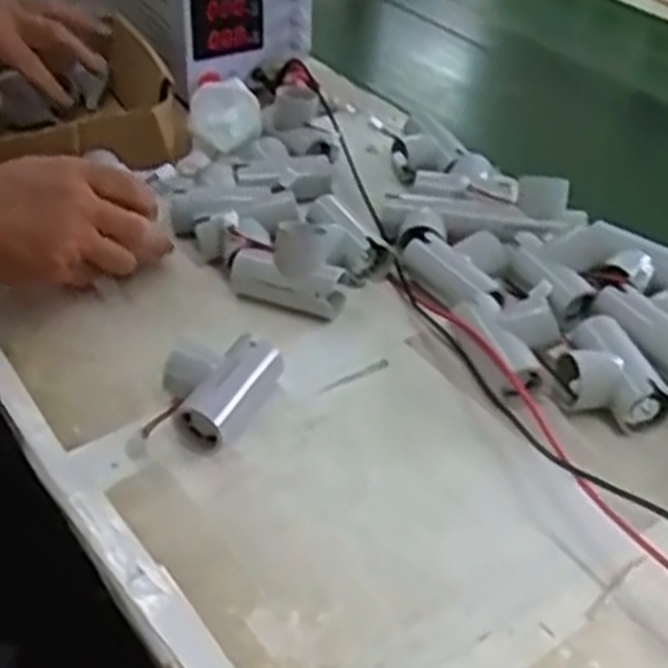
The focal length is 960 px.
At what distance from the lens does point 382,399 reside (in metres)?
0.599

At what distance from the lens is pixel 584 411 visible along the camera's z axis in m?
0.582

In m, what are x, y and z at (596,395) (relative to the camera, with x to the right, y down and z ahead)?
(0.154, 0.036, 0.571)

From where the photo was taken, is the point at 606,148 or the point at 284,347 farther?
the point at 606,148

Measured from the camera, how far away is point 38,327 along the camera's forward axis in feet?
2.089

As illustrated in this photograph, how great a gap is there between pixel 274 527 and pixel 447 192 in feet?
1.080

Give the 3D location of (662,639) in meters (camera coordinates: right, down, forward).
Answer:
(0.155, 0.144, 0.464)

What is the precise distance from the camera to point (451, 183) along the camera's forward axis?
2.427ft

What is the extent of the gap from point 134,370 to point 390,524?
209mm

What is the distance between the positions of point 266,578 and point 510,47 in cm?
121.4

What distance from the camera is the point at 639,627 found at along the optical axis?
18.42 inches

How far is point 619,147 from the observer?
153.8 centimetres

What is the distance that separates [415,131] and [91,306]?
31.0cm

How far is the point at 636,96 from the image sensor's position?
146.3cm

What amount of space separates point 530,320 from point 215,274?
0.224 metres

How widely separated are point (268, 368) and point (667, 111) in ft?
3.527

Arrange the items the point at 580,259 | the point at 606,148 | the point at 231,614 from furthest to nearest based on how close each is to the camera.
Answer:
1. the point at 606,148
2. the point at 580,259
3. the point at 231,614

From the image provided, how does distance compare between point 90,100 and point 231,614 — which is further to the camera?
point 90,100

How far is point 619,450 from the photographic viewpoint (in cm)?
56.9

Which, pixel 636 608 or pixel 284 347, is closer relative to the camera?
pixel 636 608

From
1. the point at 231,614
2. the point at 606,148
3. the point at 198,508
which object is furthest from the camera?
the point at 606,148

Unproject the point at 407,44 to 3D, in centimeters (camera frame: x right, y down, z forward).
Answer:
(11.9, -46.9, 155.3)

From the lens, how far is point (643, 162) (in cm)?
153.0
